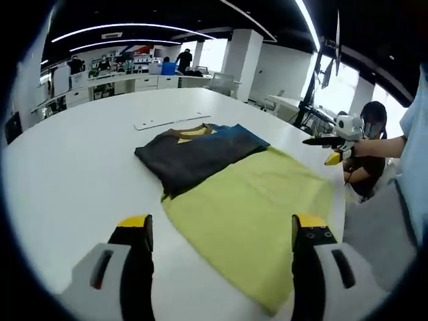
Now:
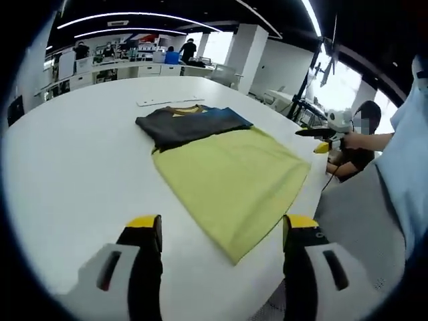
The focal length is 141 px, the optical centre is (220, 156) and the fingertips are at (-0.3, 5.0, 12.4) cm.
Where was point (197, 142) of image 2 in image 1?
[213, 177]
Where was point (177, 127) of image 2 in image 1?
[186, 159]
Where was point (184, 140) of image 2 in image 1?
[197, 178]
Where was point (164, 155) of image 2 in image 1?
[177, 202]
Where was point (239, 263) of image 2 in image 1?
[276, 315]
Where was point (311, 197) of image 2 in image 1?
[337, 221]
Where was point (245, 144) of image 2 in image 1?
[264, 170]
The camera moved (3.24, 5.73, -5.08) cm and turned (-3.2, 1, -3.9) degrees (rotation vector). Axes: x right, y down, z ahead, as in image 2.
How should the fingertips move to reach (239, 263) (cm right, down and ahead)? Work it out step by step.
Same point in image 1: (276, 315)
Lens distortion: too large to triangulate
Estimated depth ≈ 14.3 cm
Right of the camera ≈ 2.4 cm
Down from the camera ≈ 13.7 cm
From the fingertips = (right, down, depth) − fingertips = (2.4, 13.7, 14.3) − (-0.3, 5.0, 12.4) = (2.7, 8.7, 1.9) cm
Would the fingertips close on that exact spot? no
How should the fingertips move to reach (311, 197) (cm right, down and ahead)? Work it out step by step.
Same point in image 1: (337, 221)
Lens distortion: too large to triangulate
Estimated depth ≈ 27.4 cm
Right of the camera ≈ 21.4 cm
Down from the camera ≈ 9.6 cm
From the fingertips = (right, down, depth) − fingertips = (21.4, 9.6, 27.4) − (-0.3, 5.0, 12.4) = (21.7, 4.6, 15.0) cm
Would the fingertips close on that exact spot? no
